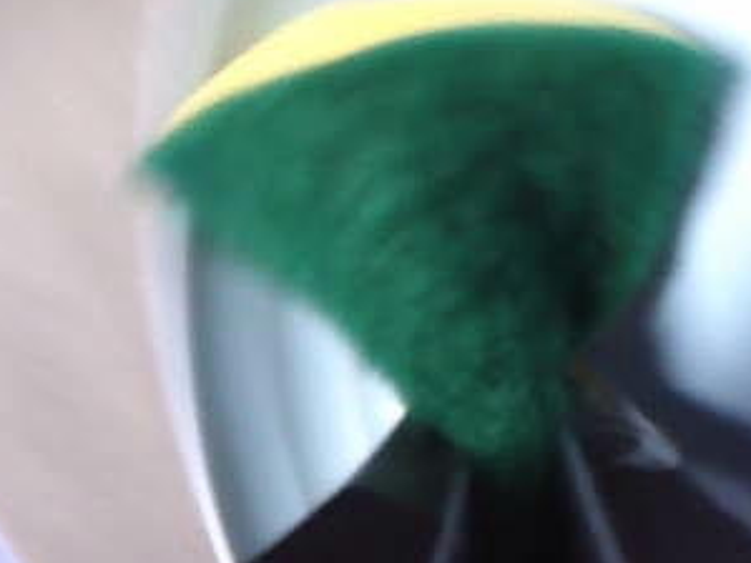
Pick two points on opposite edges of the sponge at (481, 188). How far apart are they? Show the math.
Physical span ~ 6.0 cm
Edge pixels: (248, 51), (644, 285)
Span in the image = sqrt((644 - 248)**2 + (285 - 51)**2) = 460 px
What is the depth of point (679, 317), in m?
0.147
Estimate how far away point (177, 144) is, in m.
0.139
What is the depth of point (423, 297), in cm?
12.4
